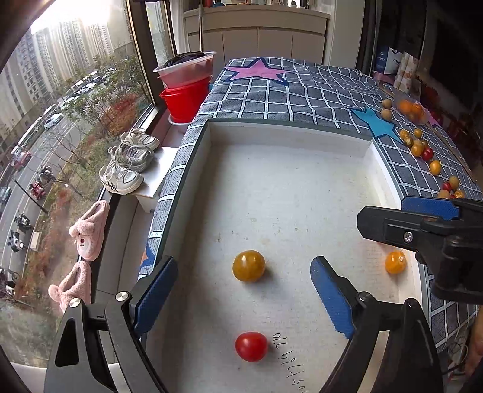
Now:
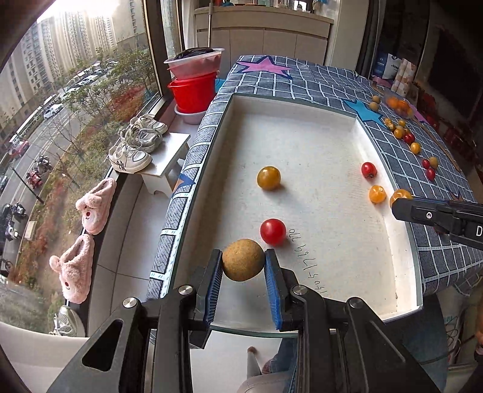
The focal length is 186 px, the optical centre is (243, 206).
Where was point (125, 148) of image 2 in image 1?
[115, 169]
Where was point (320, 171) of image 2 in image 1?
[324, 236]
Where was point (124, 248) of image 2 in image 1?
[123, 271]
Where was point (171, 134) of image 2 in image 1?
[163, 150]
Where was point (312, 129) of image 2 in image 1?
[316, 161]
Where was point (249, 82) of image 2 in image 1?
[236, 94]
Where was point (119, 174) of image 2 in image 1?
[112, 195]
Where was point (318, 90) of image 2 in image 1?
[321, 98]
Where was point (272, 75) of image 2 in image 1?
[265, 82]
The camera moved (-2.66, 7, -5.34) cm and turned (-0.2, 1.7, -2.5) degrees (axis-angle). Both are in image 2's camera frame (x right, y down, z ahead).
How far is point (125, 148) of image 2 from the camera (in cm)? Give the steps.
Same point in image 1: (115, 169)
Lens distortion: too large to triangulate
Depth by eye ~ 64.4 cm
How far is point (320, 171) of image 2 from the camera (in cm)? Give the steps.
Same point in image 1: (324, 236)
Lens distortion: too large to triangulate
Depth by eye ~ 20.5 cm
